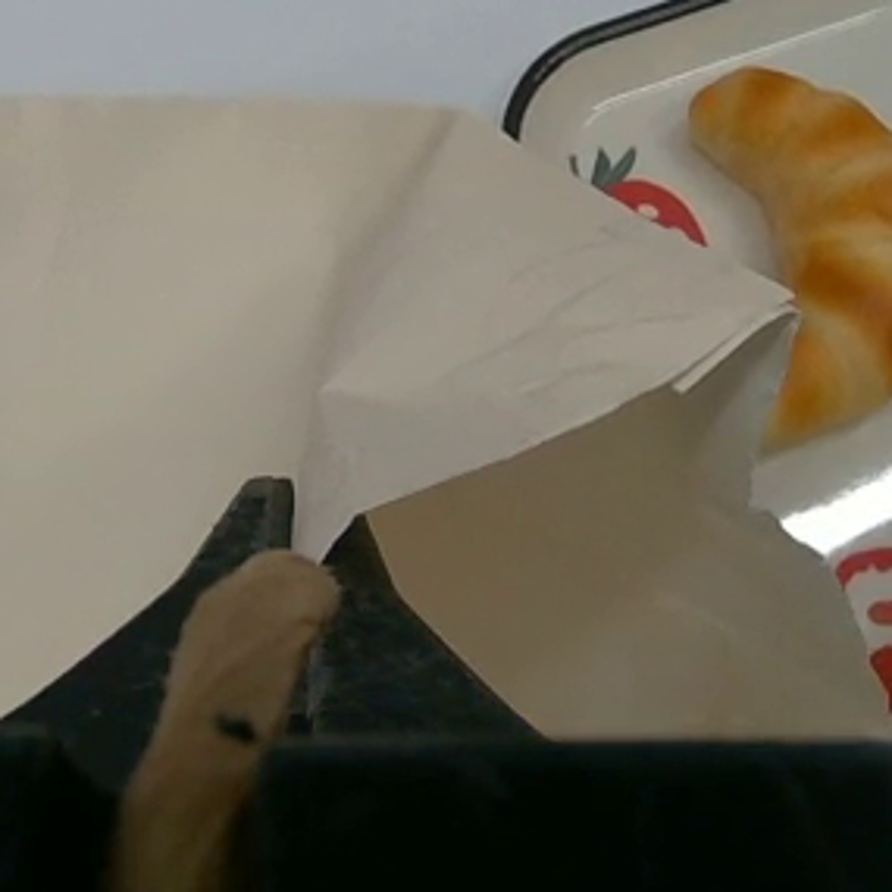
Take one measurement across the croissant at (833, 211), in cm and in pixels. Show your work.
Actual span ≈ 10.0 cm
Edge pixels: (802, 81), (881, 409)
Span in the image = √((881 − 802)² + (409 − 81)²) = 337 px
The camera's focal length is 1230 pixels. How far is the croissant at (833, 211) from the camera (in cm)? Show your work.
Distance from the camera = focal length × actual span ÷ span in the image = 1230 × 10.0 ÷ 337 = 36.5 cm
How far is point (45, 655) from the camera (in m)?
0.343
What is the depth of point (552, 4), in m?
0.414
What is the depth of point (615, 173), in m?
0.390
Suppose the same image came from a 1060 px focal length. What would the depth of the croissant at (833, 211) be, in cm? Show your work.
Distance from the camera = focal length × actual span ÷ span in the image = 1060 × 10.0 ÷ 337 = 31.5 cm
